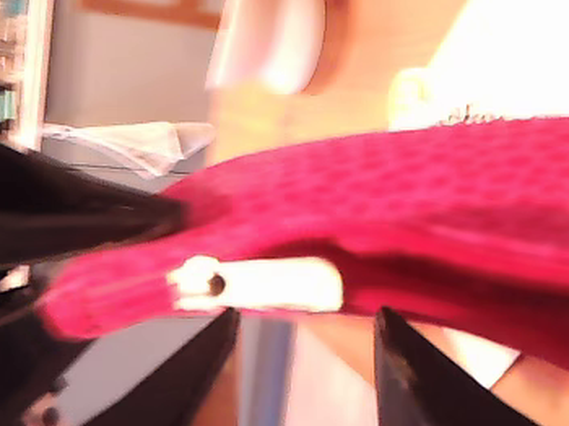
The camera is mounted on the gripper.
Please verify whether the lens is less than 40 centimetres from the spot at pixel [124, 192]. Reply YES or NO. YES.
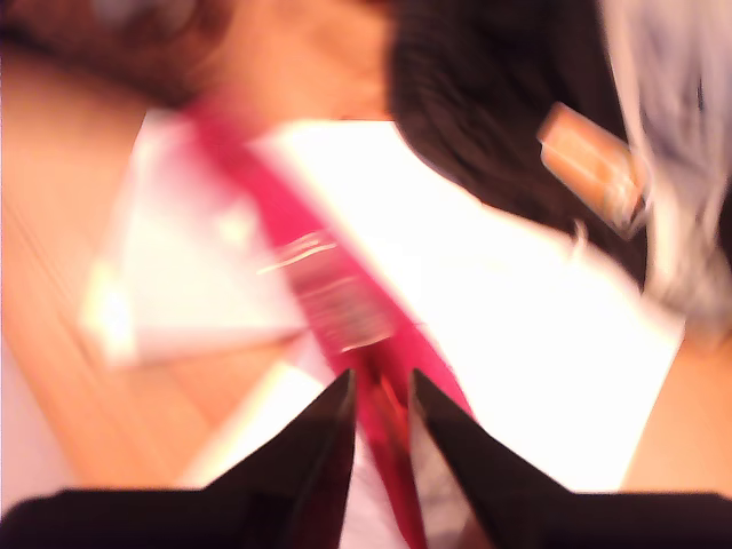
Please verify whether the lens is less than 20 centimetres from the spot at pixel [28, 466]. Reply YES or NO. NO.
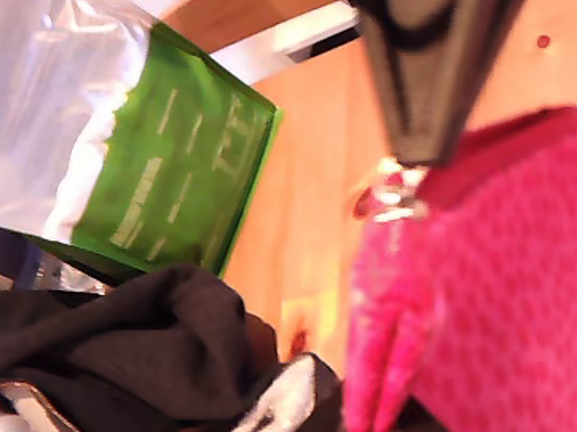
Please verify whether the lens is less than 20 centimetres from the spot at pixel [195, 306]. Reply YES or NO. NO.
